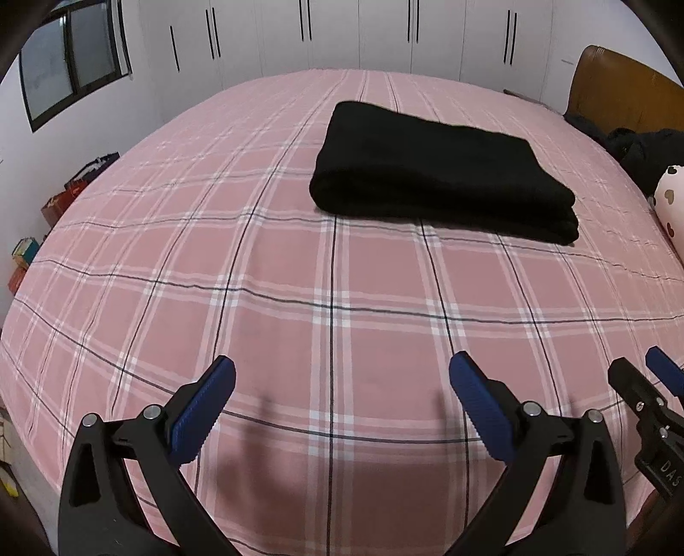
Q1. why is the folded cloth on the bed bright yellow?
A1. it's not yellow, the folded cloth is black.

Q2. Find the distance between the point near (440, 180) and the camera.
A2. 8.2 in

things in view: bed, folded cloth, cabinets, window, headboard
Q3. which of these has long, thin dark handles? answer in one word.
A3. cabinets

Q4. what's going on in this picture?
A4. a robot gripper is held over a bed with a checked sheet, with a folded dark cloth lying on it and white cabinets behind.

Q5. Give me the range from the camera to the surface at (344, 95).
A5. 23.2 in

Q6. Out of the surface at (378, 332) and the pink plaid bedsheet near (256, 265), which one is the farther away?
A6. the pink plaid bedsheet near (256, 265)

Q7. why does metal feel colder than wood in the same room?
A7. metal conducts heat away from your skin faster than wood does.

